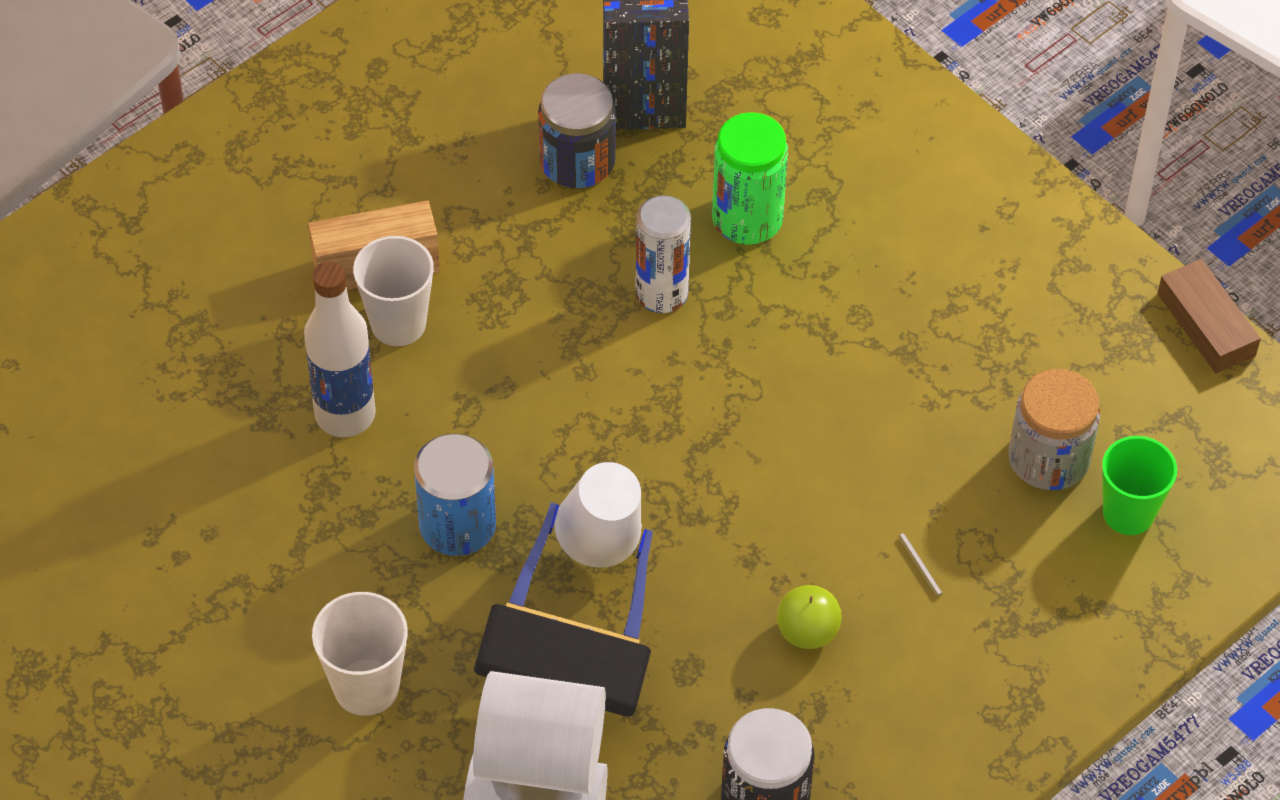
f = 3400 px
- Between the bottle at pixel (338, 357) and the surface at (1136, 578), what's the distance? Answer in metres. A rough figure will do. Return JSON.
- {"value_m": 0.8}
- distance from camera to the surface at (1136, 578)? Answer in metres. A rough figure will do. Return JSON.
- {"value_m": 3.2}
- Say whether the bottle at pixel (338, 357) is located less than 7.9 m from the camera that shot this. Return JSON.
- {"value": true}
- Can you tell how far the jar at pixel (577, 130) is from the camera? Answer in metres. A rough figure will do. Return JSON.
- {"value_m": 3.4}
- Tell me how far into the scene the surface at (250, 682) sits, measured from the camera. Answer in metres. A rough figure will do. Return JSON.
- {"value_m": 3.2}
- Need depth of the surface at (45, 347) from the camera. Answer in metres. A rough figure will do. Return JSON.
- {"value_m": 3.4}
